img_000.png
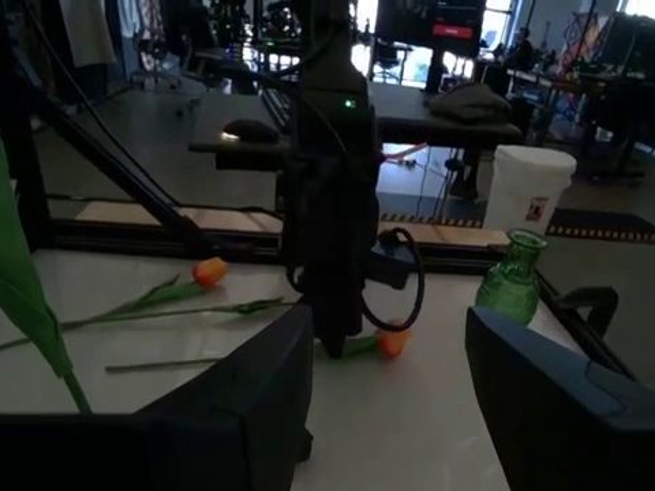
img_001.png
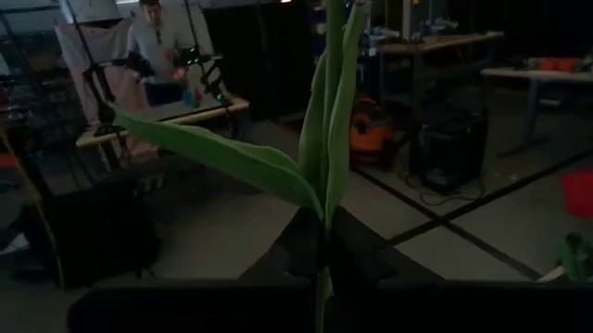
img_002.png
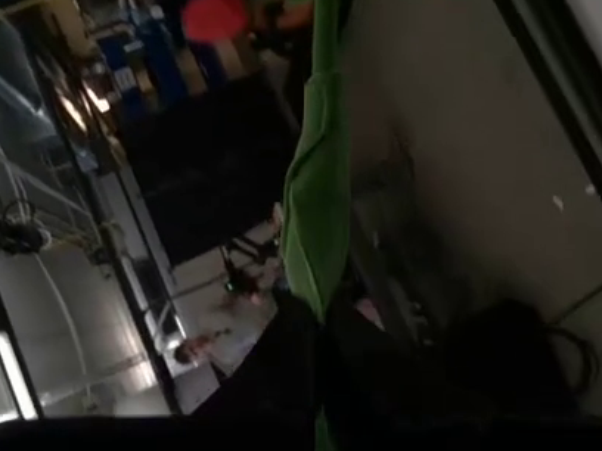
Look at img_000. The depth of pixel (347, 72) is 1.3 ft.
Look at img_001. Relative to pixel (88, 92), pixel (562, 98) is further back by 3.4 ft.
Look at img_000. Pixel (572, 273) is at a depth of 8.2 ft.
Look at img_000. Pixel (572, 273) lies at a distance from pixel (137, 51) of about 14.7 ft.
